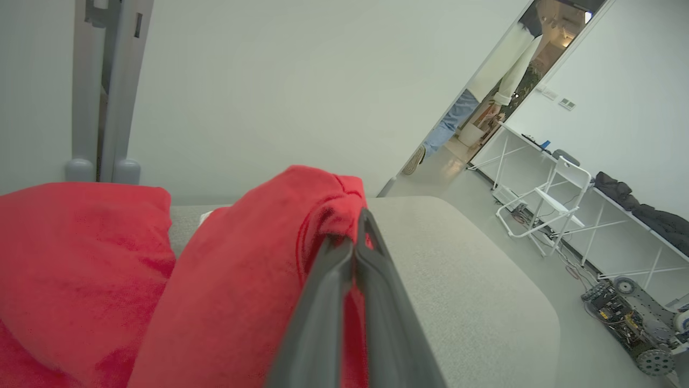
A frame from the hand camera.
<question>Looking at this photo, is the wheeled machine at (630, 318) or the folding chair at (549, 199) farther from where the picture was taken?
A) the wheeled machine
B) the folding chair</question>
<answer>B</answer>
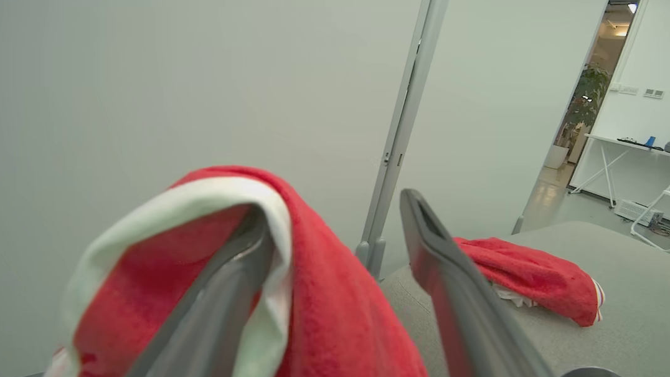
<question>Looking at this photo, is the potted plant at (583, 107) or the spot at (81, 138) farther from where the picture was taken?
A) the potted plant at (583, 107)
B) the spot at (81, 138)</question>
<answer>A</answer>
